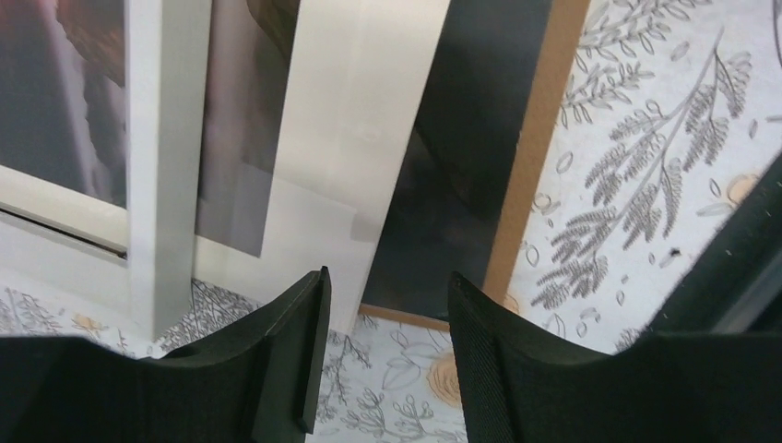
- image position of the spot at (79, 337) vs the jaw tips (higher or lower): lower
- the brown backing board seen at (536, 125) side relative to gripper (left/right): right
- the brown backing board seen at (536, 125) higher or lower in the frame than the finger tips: higher
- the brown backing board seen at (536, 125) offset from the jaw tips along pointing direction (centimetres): 4
